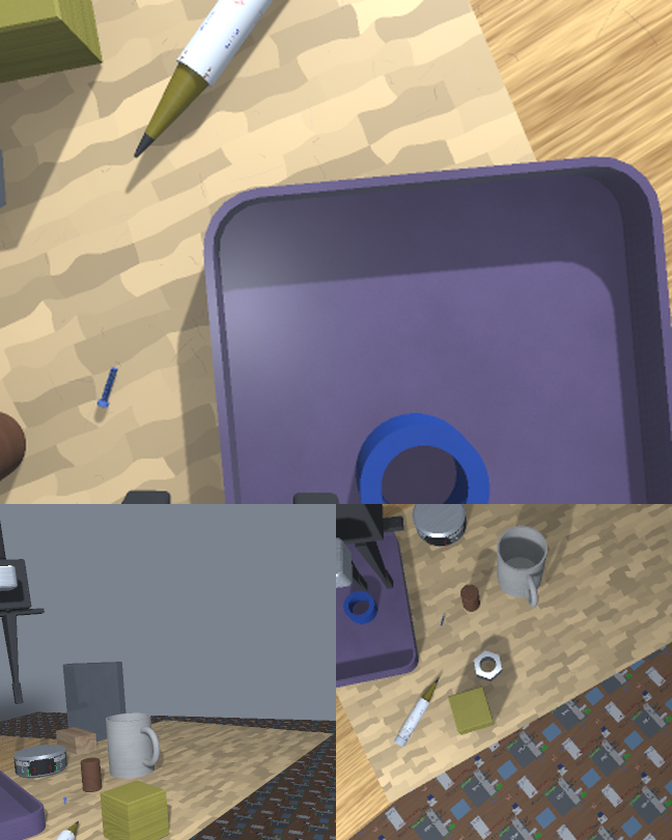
If I'm looking through this camera, how far away is the tray @ (496, 358) (cm)?
The depth is 27.6cm.
Estimate how far from the lens the bolt @ (108, 387) is. Give it in cm.
I'd say 26.6cm.
the depth at the marker @ (234, 16) (cm)?
About 25.9cm from the camera.
Length of the straight line joining the marker @ (234, 16) and the spot at (150, 306) (cm)?
That's roughly 11.8cm.
If I'm looking through this camera, how far away is the spot at (656, 499) (cm)?
That's 27.1cm.
What distance is the spot at (123, 167) from the camera at (cm)?
Depth: 27.1cm.
How far is the spot at (286, 226) from where the picture was taken (cm)?
About 27.2cm.
